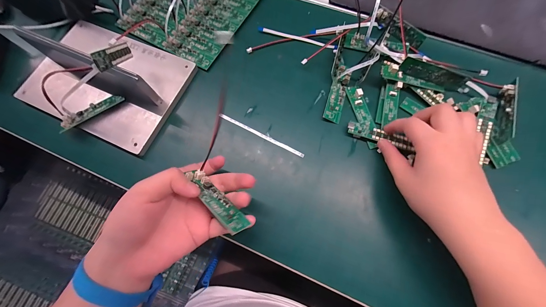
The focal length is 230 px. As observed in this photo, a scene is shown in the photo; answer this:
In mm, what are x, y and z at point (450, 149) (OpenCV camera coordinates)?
(153, -4, 198)

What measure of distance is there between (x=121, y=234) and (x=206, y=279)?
246mm

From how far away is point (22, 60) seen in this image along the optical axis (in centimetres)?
36.1

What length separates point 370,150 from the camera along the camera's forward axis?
0.890 feet

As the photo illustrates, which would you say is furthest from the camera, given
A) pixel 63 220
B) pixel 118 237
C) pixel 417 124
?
pixel 63 220

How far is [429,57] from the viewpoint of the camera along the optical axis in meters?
0.30

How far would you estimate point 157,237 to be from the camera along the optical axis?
0.20m

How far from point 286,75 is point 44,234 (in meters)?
0.72

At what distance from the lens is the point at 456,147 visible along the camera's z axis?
19.8cm

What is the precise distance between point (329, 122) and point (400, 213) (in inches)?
5.10

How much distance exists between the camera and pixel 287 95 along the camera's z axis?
302mm

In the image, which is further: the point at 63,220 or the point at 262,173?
the point at 63,220

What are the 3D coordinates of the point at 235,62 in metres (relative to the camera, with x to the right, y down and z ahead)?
(-0.051, -0.125, 0.315)

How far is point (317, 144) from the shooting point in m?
0.28

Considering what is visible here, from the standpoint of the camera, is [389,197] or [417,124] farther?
[389,197]

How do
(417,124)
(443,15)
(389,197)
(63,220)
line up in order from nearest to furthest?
(417,124), (389,197), (443,15), (63,220)

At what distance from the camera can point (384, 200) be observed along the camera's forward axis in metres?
0.25

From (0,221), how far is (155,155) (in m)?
0.65

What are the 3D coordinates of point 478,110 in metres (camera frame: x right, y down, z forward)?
(0.242, -0.051, 0.270)

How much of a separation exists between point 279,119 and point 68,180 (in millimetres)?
670

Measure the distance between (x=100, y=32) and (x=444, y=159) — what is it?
441 mm

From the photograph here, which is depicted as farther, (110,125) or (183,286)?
(183,286)

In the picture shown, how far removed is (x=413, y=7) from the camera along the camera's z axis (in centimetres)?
31.7
